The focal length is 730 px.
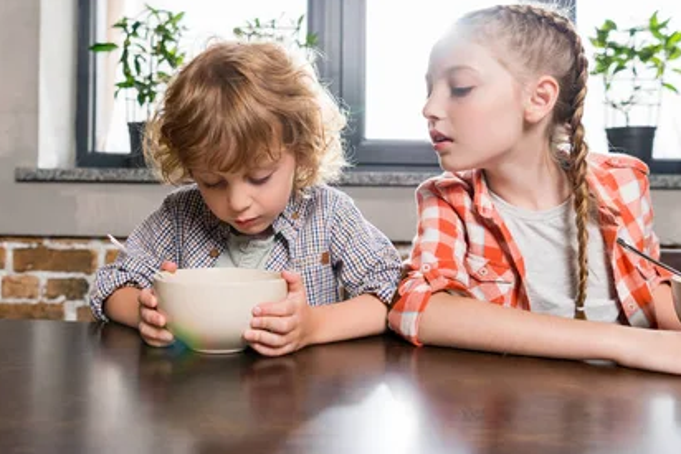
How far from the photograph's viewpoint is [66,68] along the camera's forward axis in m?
2.24

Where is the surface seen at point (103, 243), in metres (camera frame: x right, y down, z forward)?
(-0.69, 0.05, 2.08)

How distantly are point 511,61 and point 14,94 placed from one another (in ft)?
5.00

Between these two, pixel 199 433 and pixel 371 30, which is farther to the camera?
pixel 371 30

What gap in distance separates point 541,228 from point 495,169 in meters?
0.12

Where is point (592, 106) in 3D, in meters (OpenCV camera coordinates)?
(0.79, -0.38, 2.31)

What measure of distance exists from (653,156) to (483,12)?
1349 millimetres

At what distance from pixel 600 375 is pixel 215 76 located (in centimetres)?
69

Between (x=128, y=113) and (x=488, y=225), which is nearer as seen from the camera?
(x=488, y=225)

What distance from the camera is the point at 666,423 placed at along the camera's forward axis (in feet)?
1.89

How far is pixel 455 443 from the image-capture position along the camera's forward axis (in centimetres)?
52

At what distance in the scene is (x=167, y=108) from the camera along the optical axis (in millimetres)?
1106

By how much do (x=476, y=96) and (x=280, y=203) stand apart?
333 mm

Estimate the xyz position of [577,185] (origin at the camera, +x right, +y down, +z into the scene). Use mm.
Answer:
(353, -62, 1099)

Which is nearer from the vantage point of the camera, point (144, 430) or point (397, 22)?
point (144, 430)

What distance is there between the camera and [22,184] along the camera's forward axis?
6.73 feet

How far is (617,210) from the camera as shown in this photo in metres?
1.15

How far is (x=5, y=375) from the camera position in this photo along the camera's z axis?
670mm

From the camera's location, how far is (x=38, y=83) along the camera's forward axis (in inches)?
80.6

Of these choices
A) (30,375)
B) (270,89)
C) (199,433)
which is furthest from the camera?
(270,89)

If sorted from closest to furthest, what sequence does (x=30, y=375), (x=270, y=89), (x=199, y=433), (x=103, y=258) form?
(x=199, y=433) < (x=30, y=375) < (x=270, y=89) < (x=103, y=258)

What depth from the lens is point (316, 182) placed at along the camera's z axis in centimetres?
123

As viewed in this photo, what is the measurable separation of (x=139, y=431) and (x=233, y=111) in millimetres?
612
